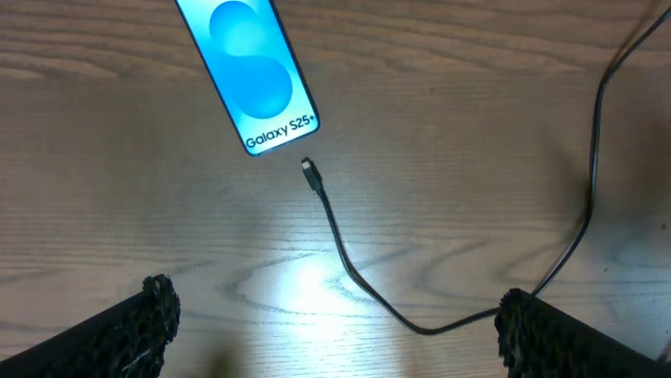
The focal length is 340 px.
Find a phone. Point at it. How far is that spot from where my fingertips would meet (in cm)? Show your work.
Where the fingertips would meet: at (334, 310), depth ≈ 9.5 cm
Phone: at (236, 29), depth ≈ 28.9 cm
Forward = object depth − fingertip depth = 28.9 − 9.5 = 19.4 cm
Right of the fingertips ≈ -8.6 cm
Down from the fingertips ≈ -16.9 cm
Straight-line distance = √(forward² + right² + down²) = √(19.4² + (-8.6)² + (-16.9)²) = 27.1 cm
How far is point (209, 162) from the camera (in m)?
0.322
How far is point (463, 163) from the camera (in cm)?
35.2
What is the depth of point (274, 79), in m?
0.302
